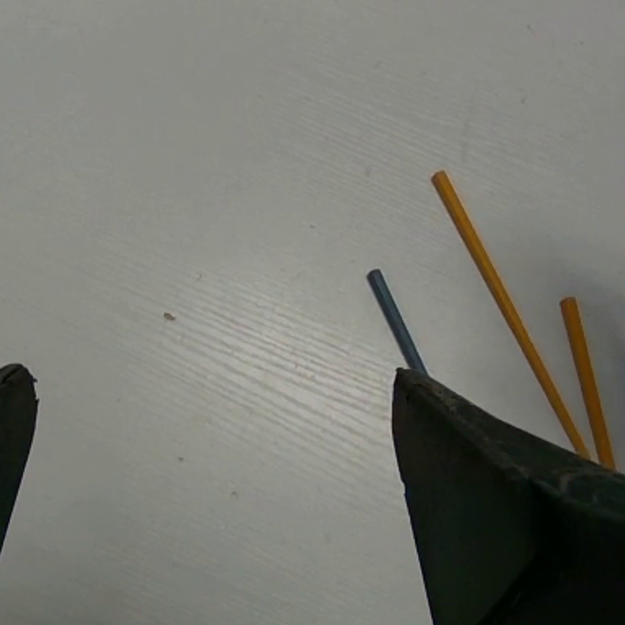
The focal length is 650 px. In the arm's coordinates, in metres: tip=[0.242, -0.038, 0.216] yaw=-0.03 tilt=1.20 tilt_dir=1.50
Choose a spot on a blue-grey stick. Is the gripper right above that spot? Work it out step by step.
Blue-grey stick: at (374, 278)
Where the gripper would land: (189, 460)
Gap right in the image ≈ 0.106 m
Gap up in the image ≈ 0.104 m
Image right, in the arm's axes = (cos(yaw), sin(yaw)) = (cos(-0.03), sin(-0.03)) = (1.000, -0.030)
Image up, in the arm's axes = (-sin(yaw), cos(yaw)) = (0.030, 1.000)
Move = gap right * image right + gap up * image up = 0.106 * (1.000, -0.030) + 0.104 * (0.030, 1.000) = (0.109, 0.101) m
Target = tip + move = (0.242, -0.038) + (0.109, 0.101) = (0.351, 0.063) m
Distance to move = sqrt(0.109^2 + 0.101^2) = 0.149 m
Lined up (within 0.02 m)? 0.149 >= 0.02, so no
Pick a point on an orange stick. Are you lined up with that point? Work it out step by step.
Orange stick: at (440, 181)
Where the gripper would land: (189, 460)
Gap right in the image ≈ 0.150 m
Gap up in the image ≈ 0.168 m
Image right, in the arm's axes = (cos(yaw), sin(yaw)) = (cos(-0.03), sin(-0.03)) = (1.000, -0.030)
Image up, in the arm's axes = (-sin(yaw), cos(yaw)) = (0.030, 1.000)
Move = gap right * image right + gap up * image up = 0.150 * (1.000, -0.030) + 0.168 * (0.030, 1.000) = (0.155, 0.164) m
Target = tip + move = (0.242, -0.038) + (0.155, 0.164) = (0.397, 0.126) m
Distance to move = sqrt(0.155^2 + 0.164^2) = 0.226 m
Lined up (within 0.02 m)? 0.226 >= 0.02, so no
